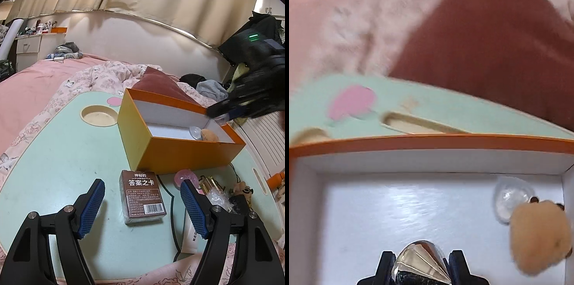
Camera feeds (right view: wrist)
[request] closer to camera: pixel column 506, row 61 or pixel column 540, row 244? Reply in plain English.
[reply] Pixel column 540, row 244 is closer to the camera.
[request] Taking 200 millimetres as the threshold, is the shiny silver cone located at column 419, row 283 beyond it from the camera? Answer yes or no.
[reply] no
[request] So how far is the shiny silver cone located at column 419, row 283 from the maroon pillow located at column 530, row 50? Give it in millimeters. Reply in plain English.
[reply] roughly 237 millimetres
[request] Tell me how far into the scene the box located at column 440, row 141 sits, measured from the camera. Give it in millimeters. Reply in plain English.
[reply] I'd say 170 millimetres.
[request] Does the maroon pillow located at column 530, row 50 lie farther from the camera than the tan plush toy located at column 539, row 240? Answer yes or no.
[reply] yes
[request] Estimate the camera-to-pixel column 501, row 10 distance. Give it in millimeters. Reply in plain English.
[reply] I'd estimate 245 millimetres.
